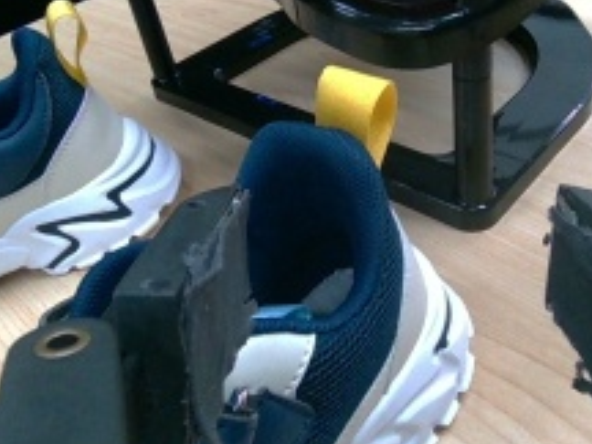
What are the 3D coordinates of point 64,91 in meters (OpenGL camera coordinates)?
(-0.102, 0.058, -0.271)

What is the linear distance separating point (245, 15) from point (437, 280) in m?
0.379

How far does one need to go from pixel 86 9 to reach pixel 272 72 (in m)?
0.273

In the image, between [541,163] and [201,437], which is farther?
[541,163]

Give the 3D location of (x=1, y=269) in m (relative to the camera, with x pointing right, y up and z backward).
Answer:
(-0.138, -0.022, -0.293)

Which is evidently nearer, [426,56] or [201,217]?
[201,217]

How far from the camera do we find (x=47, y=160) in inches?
10.77

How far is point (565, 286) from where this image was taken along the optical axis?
95 millimetres

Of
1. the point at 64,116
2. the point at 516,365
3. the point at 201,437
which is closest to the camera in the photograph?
the point at 201,437

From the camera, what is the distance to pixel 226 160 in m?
0.352

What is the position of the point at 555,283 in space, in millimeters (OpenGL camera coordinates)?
(46, -11, -101)

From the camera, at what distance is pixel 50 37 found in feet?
0.872

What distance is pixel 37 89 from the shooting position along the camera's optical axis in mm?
263

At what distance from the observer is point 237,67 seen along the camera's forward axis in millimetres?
427

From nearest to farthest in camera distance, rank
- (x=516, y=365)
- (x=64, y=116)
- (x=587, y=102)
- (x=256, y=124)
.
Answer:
(x=516, y=365) < (x=64, y=116) < (x=587, y=102) < (x=256, y=124)

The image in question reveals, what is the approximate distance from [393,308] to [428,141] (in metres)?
0.189

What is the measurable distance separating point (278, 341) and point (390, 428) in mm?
66

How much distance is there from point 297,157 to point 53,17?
0.157 m

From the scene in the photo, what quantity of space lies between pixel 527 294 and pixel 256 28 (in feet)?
1.018

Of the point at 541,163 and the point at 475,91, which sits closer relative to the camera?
the point at 475,91

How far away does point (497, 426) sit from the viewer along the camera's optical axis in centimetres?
20.1

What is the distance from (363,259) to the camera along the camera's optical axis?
15.9 centimetres

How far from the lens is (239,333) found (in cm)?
9.9
